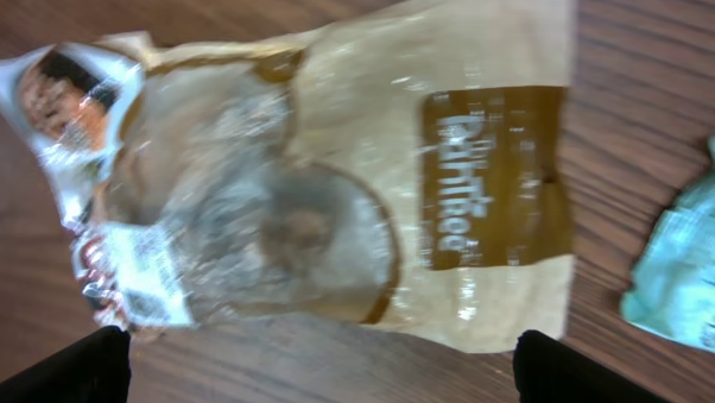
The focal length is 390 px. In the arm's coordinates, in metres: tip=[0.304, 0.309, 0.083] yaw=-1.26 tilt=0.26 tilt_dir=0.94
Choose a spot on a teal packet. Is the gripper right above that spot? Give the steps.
Teal packet: at (669, 303)
Spot straight below the gripper: (357, 256)
Error right in the image ≈ 0.121 m
Error up in the image ≈ -0.013 m
Image right, in the arm's axes = (cos(yaw), sin(yaw)) = (cos(-1.26), sin(-1.26)) = (0.306, -0.952)
Image up, in the arm's axes = (-sin(yaw), cos(yaw)) = (0.952, 0.306)
Move = error right * image right + error up * image up = 0.121 * (0.306, -0.952) + (-0.013) * (0.952, 0.306) = (0.025, -0.119) m
New position = tip + move = (0.304, 0.309) + (0.025, -0.119) = (0.329, 0.190) m
Length of the move = sqrt(0.025^2 + (-0.119)^2) = 0.122 m
Lined up (within 0.02 m)? 0.122 >= 0.02, so no
